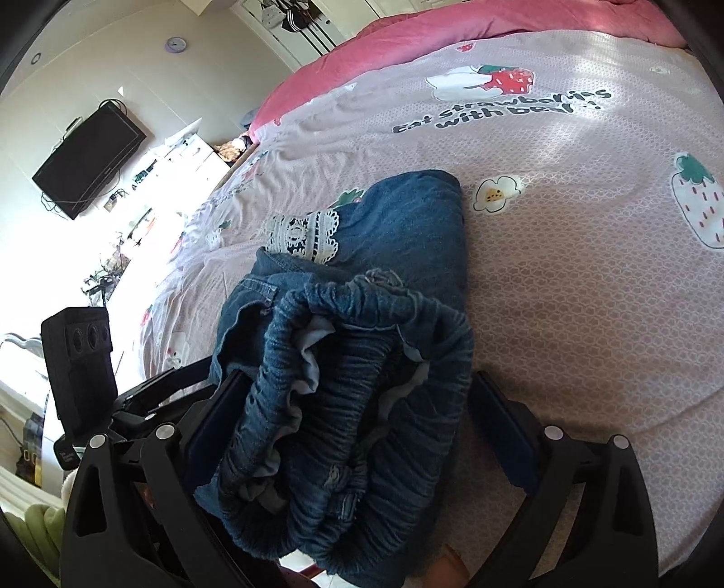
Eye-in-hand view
> Distance of the cluttered white dresser @ (181, 158) from the lens?
That's 129.0 centimetres.
> Distance of the pants @ (362, 385) from the lens?
That's 8.5 centimetres.
> Distance of the spot at (492, 411) from the lens?
That's 8.3 centimetres.
> Distance of the spot at (550, 286) from the lens?
That's 10.3 centimetres.
